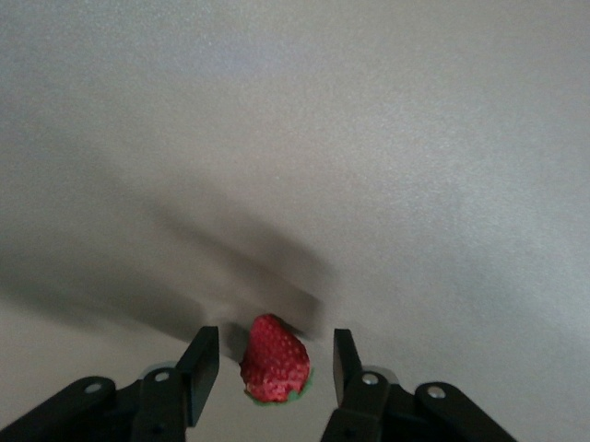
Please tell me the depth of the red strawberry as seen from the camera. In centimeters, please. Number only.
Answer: 14.6
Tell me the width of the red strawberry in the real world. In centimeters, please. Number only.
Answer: 2.9
